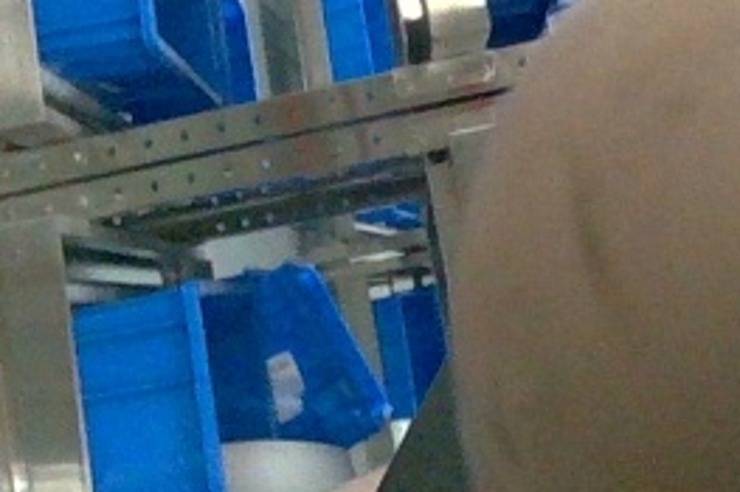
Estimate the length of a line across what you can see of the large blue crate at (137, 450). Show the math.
True size ≈ 14.8 cm
Opposite edges: (92, 457), (215, 438)
Size in pixels = √((215 - 92)² + (457 - 438)²) = 124 px
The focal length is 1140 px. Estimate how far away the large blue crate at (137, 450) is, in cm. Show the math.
Distance from the camera = focal length · true size / size in pixels = 1140 · 14.8 / 124 = 136.1 cm
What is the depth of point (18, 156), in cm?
149.7
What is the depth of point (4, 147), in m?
1.44
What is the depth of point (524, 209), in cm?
6.4
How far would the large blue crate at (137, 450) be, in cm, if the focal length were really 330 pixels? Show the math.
Distance from the camera = focal length · true size / size in pixels = 330 · 14.8 / 124 = 39.4 cm
